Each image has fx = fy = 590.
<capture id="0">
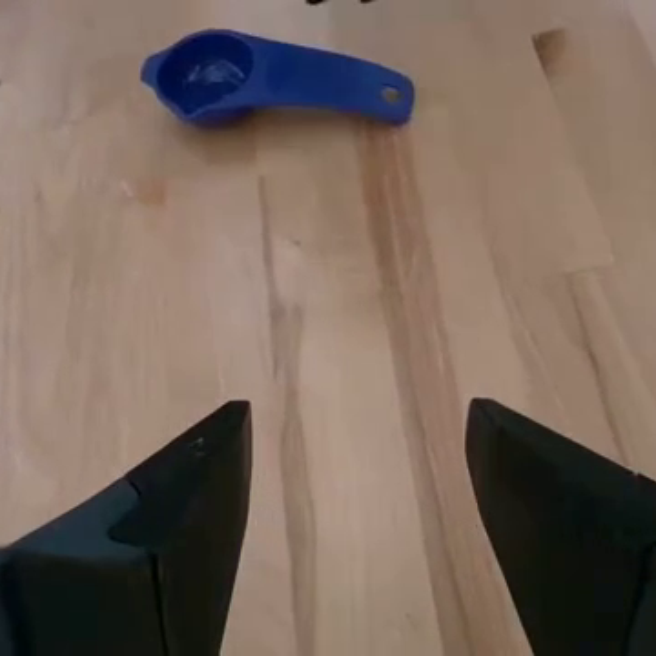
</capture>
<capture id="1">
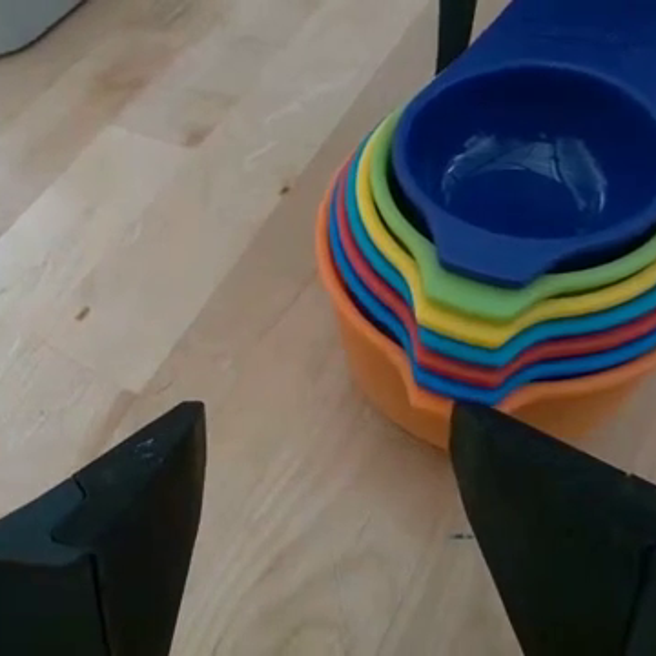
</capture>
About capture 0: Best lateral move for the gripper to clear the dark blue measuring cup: right.
